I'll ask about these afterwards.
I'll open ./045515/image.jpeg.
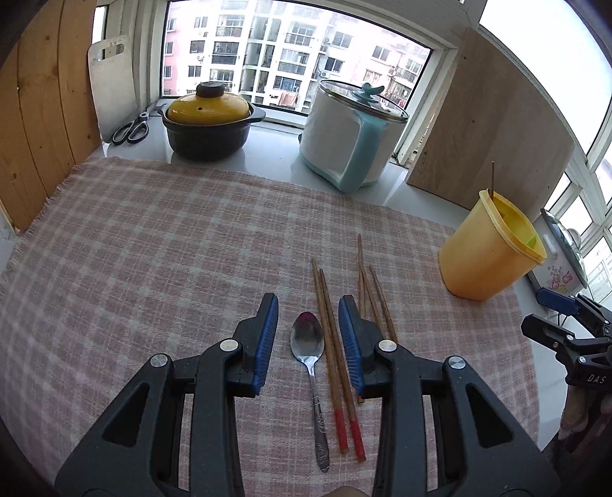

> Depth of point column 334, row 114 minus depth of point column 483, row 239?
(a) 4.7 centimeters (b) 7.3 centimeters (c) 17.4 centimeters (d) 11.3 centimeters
b
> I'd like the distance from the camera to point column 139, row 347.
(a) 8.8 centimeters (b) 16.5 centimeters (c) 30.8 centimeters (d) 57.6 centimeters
b
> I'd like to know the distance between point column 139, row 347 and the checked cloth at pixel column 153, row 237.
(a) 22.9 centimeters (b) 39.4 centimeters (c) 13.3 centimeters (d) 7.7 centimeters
c
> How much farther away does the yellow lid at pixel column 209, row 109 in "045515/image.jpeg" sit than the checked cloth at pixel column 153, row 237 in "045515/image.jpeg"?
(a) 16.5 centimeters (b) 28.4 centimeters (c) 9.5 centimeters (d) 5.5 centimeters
d
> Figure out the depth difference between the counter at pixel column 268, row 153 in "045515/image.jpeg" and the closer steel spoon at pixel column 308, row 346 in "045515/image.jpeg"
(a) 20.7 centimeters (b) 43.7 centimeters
a
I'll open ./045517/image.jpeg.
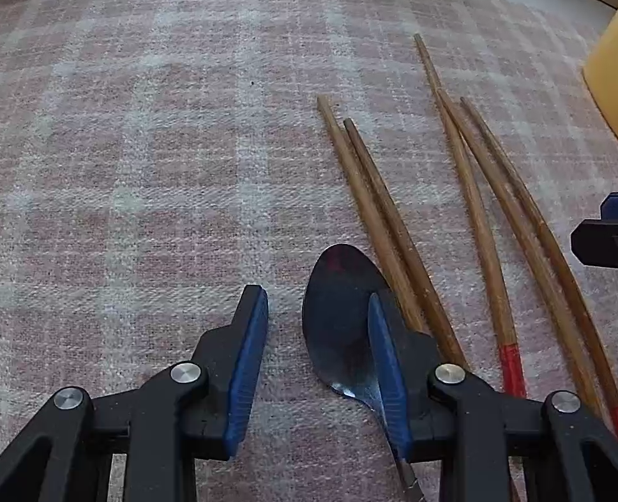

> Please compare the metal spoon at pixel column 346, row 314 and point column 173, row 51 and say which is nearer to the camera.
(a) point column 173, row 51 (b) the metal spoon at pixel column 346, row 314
b
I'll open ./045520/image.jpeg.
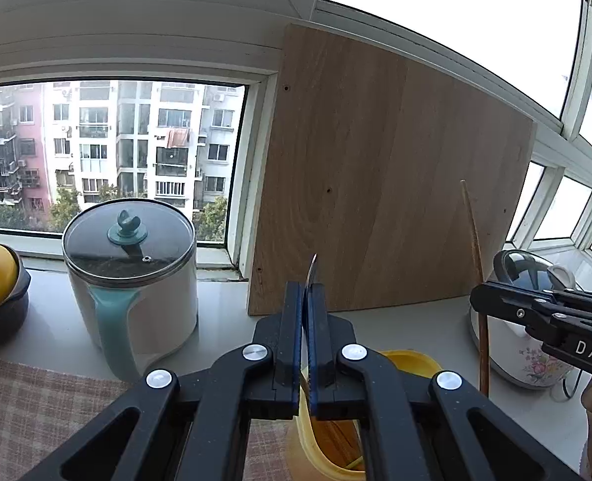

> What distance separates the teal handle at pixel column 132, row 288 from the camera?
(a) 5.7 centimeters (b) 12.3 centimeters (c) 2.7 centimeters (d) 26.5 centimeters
d
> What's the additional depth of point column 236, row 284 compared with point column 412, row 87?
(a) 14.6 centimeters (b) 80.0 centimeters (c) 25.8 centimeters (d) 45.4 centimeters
a
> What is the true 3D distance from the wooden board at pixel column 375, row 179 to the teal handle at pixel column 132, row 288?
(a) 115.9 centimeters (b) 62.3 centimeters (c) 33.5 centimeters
c
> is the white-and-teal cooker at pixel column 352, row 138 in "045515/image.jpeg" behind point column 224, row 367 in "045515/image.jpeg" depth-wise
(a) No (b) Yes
b
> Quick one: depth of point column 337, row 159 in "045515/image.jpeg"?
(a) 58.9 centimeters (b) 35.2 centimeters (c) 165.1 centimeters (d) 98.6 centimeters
b
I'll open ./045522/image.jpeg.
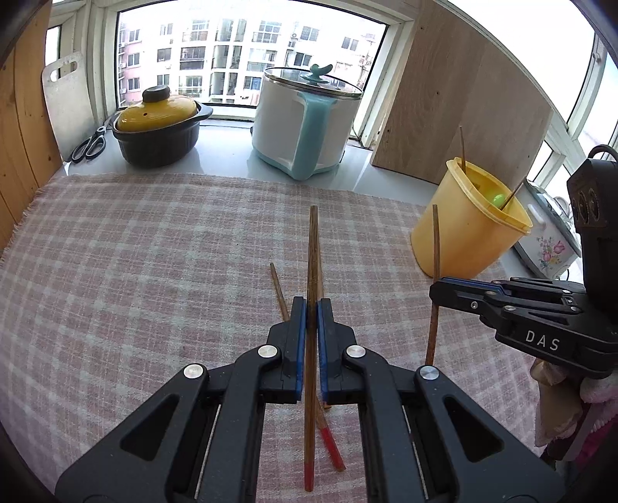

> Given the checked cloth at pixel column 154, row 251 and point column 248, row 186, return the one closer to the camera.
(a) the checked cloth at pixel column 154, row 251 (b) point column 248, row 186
a
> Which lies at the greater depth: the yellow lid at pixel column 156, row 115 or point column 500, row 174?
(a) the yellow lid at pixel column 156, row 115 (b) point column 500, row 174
b
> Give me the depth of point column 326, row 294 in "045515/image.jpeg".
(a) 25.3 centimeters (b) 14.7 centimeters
a
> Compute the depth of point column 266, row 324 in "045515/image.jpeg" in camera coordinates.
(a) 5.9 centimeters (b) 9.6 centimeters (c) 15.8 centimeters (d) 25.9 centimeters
b
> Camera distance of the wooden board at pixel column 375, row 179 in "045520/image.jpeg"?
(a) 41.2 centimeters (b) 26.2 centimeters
a
